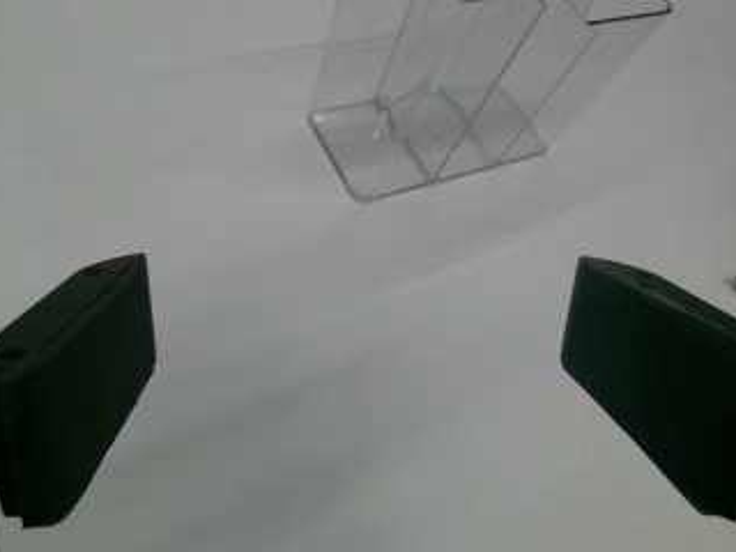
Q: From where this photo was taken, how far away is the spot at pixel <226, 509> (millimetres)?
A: Roughly 156 mm from the viewpoint.
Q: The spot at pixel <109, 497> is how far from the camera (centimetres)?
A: Around 14.8 cm.
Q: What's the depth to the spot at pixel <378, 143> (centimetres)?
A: Roughly 22.2 cm.
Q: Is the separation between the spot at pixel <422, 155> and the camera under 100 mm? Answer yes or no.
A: no
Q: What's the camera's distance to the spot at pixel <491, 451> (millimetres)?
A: The depth is 192 mm.
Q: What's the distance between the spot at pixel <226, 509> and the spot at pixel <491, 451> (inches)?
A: ~3.9 in
